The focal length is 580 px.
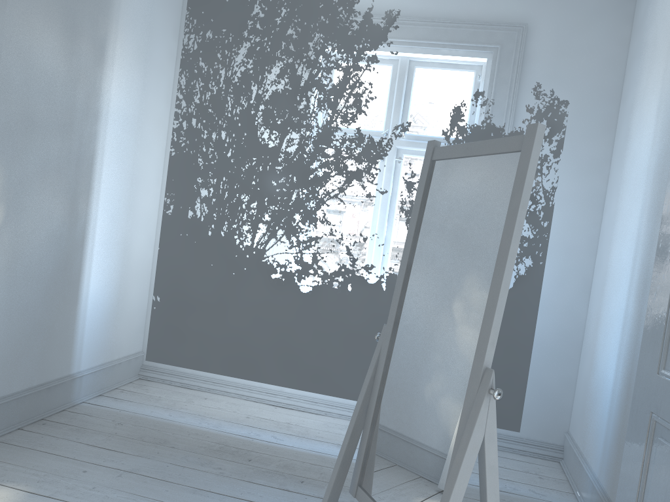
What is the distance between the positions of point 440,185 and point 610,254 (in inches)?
70.8

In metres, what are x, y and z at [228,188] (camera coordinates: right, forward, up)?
(-0.61, 3.29, 0.42)

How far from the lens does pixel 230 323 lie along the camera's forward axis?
331 centimetres

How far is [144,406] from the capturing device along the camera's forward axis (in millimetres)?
3414

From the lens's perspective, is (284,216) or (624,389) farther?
(284,216)

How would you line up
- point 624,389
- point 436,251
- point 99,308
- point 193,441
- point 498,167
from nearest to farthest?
point 498,167 → point 436,251 → point 624,389 → point 193,441 → point 99,308

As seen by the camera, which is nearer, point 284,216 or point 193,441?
point 193,441

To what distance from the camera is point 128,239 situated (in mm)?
3648

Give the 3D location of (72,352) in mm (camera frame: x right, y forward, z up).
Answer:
(-1472, 3259, -512)

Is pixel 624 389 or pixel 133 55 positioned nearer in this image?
pixel 624 389

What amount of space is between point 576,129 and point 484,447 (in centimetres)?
259

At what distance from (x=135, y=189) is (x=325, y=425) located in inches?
74.1

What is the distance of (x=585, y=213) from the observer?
3.40 metres

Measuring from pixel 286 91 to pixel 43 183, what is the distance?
52.6 inches

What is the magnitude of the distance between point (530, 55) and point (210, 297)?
2358 millimetres

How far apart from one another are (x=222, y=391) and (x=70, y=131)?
6.11ft

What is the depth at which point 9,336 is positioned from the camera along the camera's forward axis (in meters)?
2.77

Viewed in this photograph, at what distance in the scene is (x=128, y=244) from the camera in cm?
366

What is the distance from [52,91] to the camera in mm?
2816

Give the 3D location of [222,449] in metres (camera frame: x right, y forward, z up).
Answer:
(-0.57, 2.94, -0.95)

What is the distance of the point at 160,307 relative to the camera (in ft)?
11.1

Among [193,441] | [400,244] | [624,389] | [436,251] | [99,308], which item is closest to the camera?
[436,251]

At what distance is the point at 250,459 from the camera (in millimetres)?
2868
